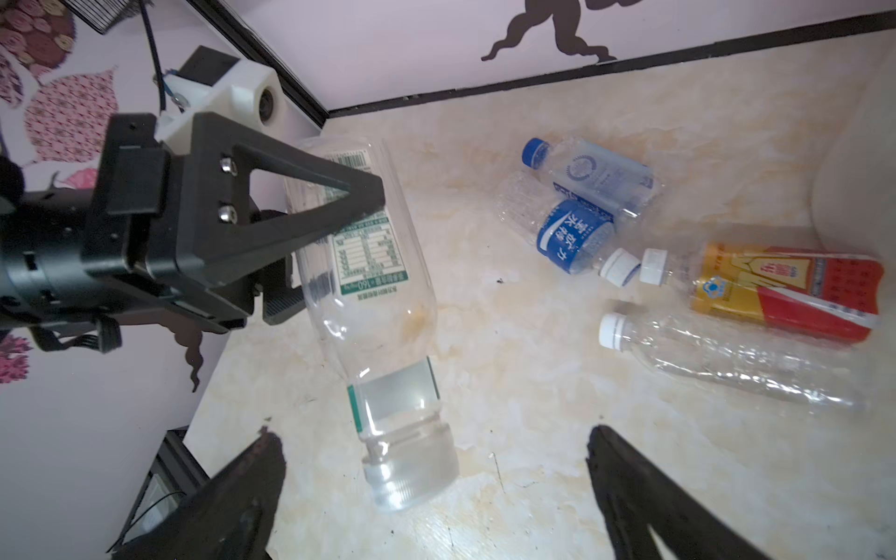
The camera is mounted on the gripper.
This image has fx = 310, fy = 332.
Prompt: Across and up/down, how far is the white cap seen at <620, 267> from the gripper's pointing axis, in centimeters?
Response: Right by 17.4 cm / down by 4.3 cm.

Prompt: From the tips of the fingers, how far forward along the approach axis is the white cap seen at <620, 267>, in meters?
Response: 0.194 m.

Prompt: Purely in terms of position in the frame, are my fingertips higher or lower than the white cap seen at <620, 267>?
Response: Lower.

